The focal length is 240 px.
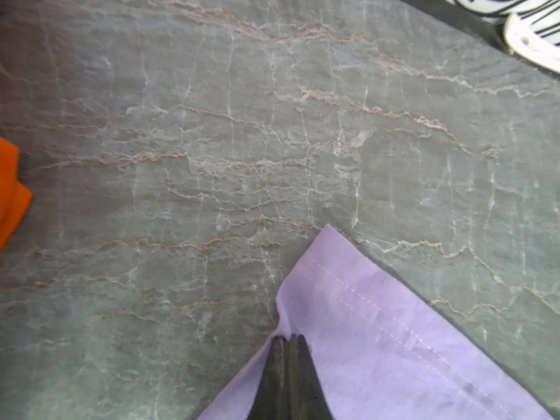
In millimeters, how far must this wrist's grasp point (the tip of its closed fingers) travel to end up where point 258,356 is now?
13

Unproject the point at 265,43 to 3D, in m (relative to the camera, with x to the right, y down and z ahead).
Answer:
(-0.006, -0.071, 0.108)

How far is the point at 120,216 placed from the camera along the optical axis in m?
0.09

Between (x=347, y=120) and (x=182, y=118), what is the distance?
7.4 cm

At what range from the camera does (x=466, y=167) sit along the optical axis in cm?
11.9

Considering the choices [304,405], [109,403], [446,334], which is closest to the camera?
[304,405]

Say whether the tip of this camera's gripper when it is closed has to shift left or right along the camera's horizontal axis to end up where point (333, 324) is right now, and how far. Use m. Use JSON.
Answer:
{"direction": "right", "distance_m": 0.020}

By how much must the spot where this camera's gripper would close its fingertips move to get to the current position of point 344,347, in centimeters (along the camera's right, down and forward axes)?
(2.5, 0.5, 0.8)

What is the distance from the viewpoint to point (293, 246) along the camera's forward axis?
0.336ft

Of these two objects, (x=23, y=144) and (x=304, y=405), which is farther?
(x=23, y=144)

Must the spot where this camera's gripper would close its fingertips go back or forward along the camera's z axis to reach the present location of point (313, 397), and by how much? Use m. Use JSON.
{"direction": "back", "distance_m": 0.033}

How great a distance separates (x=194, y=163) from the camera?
99 mm

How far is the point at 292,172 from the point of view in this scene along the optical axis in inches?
4.14

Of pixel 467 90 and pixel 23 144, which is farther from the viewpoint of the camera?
pixel 467 90

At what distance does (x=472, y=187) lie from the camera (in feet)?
0.39

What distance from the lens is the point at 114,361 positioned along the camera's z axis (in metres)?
0.09

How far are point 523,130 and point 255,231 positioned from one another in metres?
0.16

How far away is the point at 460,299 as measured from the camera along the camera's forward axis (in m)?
0.11

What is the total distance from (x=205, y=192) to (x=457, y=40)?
0.15 metres

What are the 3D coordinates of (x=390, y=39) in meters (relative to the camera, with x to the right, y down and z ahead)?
(0.056, -0.081, 0.118)

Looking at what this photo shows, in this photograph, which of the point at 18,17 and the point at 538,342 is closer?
the point at 18,17

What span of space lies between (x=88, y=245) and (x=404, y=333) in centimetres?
13.8

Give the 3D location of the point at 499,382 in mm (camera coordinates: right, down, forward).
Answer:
(109, 80, 112)

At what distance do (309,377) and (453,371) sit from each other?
0.09 m

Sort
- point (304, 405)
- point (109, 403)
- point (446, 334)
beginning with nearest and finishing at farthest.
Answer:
point (304, 405)
point (109, 403)
point (446, 334)

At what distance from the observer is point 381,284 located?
0.11 meters

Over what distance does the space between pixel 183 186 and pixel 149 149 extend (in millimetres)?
19
